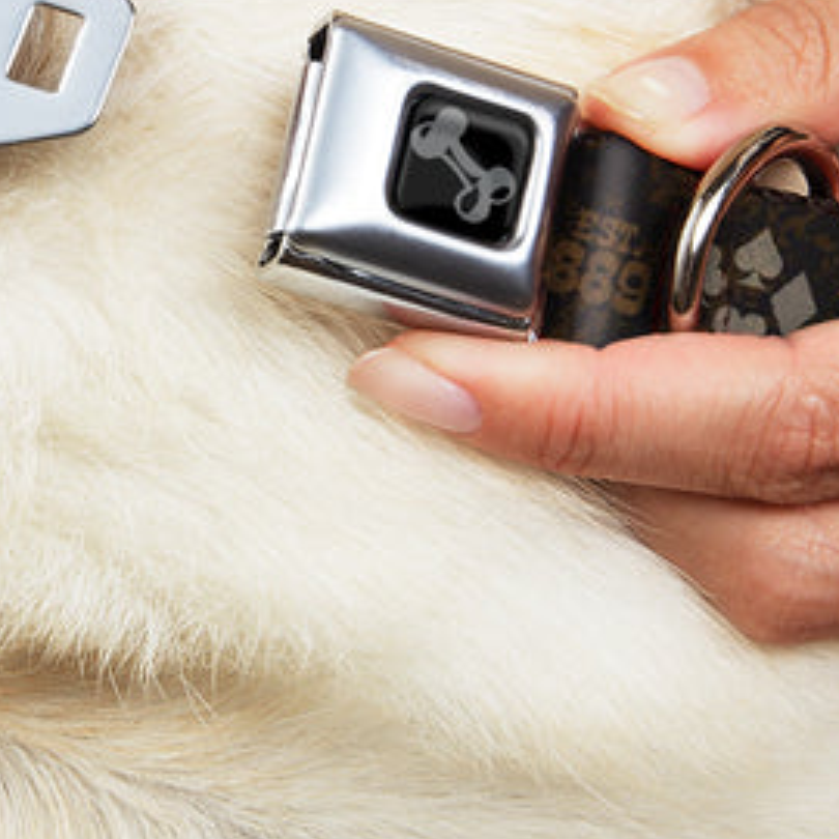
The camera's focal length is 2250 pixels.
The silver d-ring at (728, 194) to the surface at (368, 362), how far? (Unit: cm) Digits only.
4.2
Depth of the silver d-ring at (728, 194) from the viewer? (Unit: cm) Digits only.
23.9
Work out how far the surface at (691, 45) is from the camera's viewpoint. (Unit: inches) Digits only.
10.0
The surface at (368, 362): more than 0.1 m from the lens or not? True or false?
true
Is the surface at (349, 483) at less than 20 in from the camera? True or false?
true
